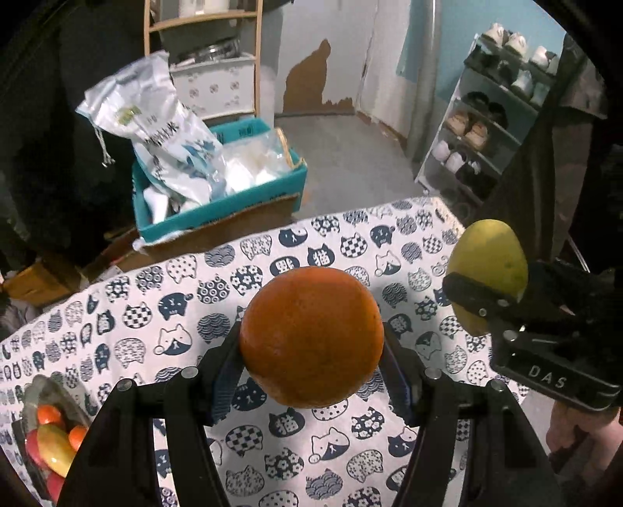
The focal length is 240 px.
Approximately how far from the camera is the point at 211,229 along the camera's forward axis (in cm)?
42.4

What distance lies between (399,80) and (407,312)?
5.229 ft

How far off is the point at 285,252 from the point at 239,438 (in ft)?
0.782

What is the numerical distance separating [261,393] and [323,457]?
0.101 metres

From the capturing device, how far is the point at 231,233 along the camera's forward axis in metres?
0.463

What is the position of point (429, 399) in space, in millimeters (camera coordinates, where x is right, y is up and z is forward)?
(39, -44, 61)

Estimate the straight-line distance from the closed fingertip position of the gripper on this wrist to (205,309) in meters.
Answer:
0.187

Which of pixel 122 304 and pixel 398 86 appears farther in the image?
pixel 398 86

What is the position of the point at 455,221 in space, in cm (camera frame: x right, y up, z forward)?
(27.6, 7.9, 38.9)

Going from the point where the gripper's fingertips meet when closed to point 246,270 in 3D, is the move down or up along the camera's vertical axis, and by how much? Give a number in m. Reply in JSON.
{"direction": "up", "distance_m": 0.025}

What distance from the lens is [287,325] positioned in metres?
0.082

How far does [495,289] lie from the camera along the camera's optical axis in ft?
0.344

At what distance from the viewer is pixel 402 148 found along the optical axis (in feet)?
4.471

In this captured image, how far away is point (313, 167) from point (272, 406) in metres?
1.040

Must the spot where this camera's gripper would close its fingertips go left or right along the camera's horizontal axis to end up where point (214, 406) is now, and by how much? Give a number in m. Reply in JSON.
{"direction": "left", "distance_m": 0.030}

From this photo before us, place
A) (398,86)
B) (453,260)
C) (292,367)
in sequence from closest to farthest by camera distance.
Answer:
(292,367) < (453,260) < (398,86)

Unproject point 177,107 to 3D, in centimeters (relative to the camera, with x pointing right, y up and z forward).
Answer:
(-29.2, 34.3, 38.3)

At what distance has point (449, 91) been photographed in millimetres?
881

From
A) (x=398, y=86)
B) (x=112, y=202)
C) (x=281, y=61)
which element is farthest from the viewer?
(x=398, y=86)

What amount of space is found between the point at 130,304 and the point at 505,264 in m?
0.373

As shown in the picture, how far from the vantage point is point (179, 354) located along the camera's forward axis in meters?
0.231

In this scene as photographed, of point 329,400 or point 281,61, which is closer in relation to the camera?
point 329,400

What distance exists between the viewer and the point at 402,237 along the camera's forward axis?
364 millimetres

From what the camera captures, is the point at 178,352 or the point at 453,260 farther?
the point at 178,352

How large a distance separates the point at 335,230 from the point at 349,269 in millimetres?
59

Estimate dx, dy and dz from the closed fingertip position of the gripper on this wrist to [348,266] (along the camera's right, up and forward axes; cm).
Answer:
(5.4, 3.0, 20.2)

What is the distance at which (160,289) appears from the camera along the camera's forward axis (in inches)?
10.22
